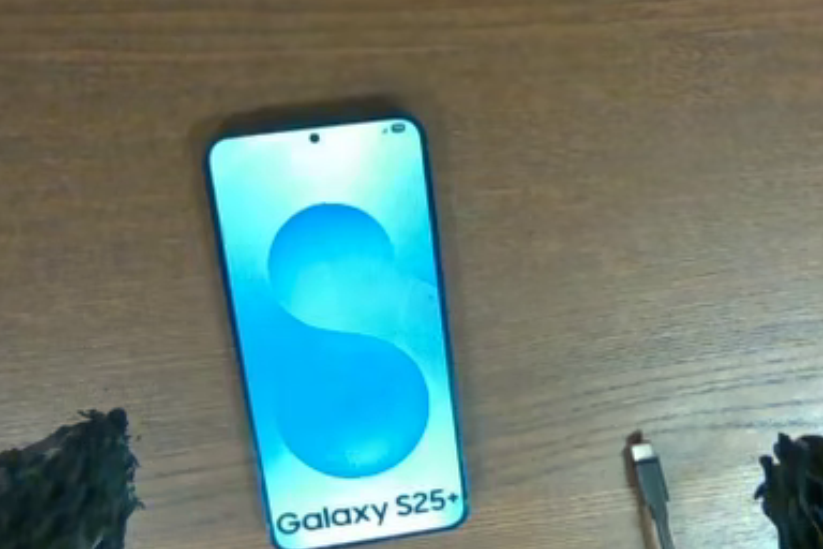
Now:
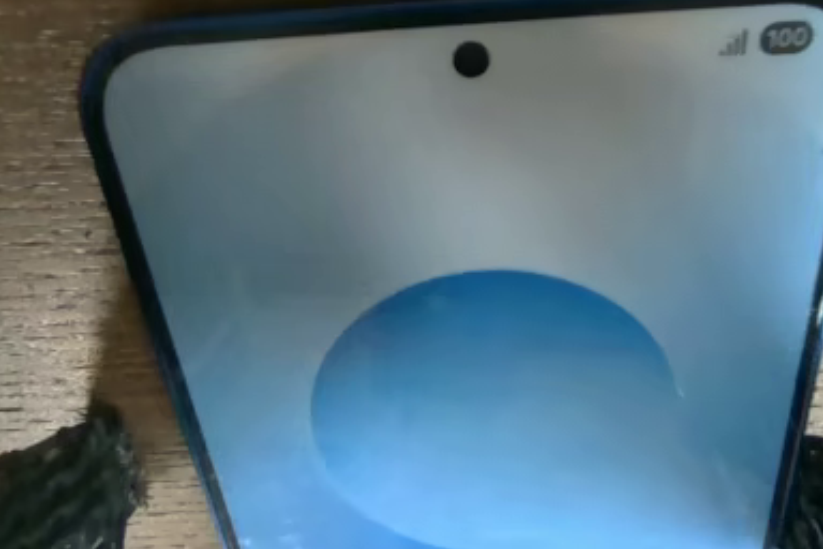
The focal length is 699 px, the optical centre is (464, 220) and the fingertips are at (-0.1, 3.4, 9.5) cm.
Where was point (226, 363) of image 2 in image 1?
[240, 244]
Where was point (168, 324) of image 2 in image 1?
[221, 231]
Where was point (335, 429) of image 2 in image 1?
[275, 269]
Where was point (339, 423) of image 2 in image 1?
[277, 266]
